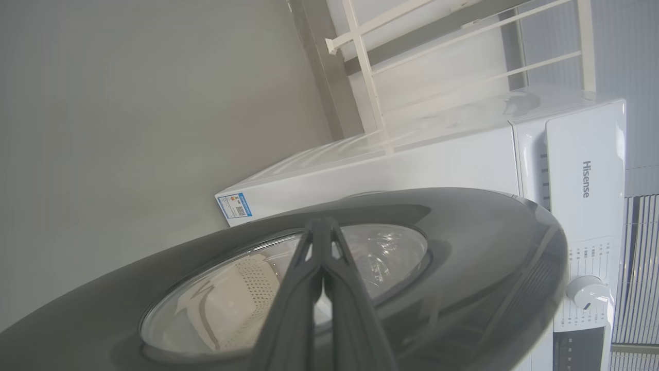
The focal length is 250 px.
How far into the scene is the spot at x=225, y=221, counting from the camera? It's 0.611m away.
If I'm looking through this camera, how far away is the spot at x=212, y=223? The spot at x=212, y=223 sits about 0.570m away.
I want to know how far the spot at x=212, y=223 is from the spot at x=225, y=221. About 0.043m.
